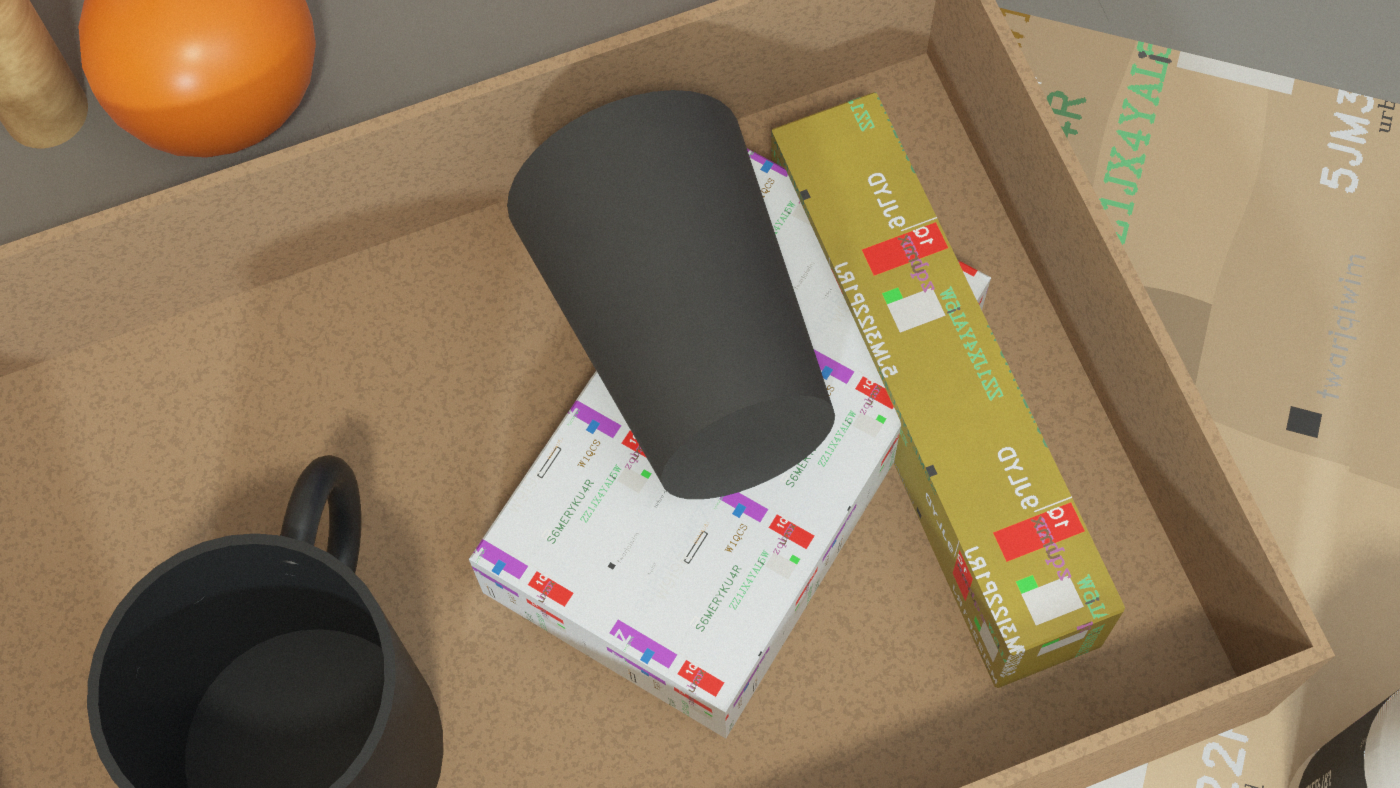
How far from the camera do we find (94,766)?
0.62m

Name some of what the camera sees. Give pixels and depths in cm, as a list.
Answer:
- box (950, 400): 61.1 cm

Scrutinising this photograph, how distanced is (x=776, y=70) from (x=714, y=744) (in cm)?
22.8

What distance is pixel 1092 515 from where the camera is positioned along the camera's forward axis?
644 mm

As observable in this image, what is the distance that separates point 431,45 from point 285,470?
0.548 ft

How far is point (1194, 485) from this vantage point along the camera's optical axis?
23.62 inches

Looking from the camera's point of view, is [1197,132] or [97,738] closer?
[97,738]

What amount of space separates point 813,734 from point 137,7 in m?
0.32

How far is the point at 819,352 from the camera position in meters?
0.62

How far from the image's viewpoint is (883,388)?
620mm

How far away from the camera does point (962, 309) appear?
0.62m

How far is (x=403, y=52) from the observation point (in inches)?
28.15

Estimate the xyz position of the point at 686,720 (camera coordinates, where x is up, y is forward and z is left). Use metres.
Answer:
(-0.102, 0.622, 0.004)

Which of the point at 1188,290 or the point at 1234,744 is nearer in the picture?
the point at 1234,744

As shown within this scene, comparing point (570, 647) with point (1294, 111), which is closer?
point (570, 647)

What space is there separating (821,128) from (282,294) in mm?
191

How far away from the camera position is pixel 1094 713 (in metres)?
0.62

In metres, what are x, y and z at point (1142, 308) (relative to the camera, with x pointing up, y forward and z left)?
(0.025, 0.592, -0.131)
